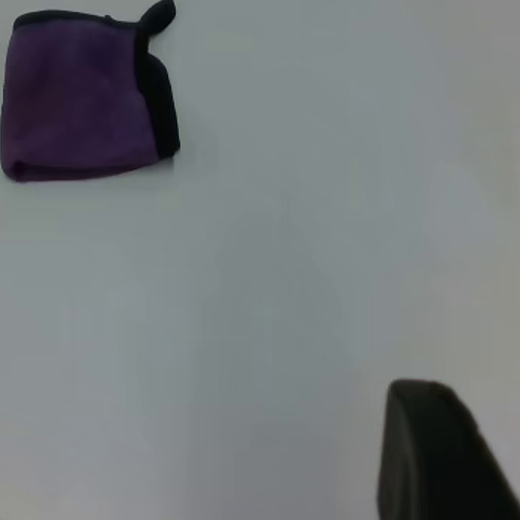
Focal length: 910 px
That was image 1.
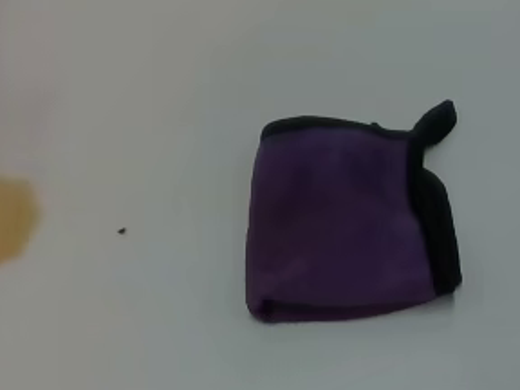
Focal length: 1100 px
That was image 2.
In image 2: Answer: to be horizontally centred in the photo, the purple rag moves left.
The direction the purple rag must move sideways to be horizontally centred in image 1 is right.
